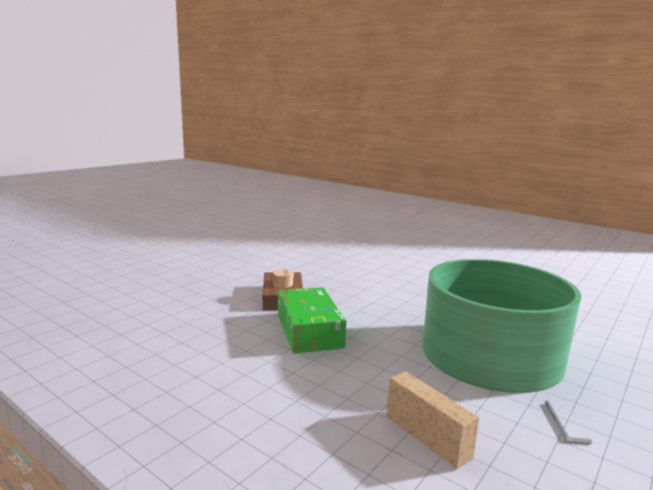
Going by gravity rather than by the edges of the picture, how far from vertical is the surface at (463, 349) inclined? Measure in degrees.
1
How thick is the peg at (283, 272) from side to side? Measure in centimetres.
2.0
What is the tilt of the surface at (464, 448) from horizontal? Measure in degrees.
90
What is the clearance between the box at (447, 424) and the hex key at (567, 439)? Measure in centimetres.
6.6
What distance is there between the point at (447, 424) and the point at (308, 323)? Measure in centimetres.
14.9
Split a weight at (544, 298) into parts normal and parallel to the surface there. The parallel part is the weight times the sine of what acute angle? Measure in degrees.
89
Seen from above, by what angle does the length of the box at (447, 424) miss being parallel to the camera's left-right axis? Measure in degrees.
53
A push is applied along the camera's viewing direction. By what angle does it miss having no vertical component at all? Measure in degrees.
17
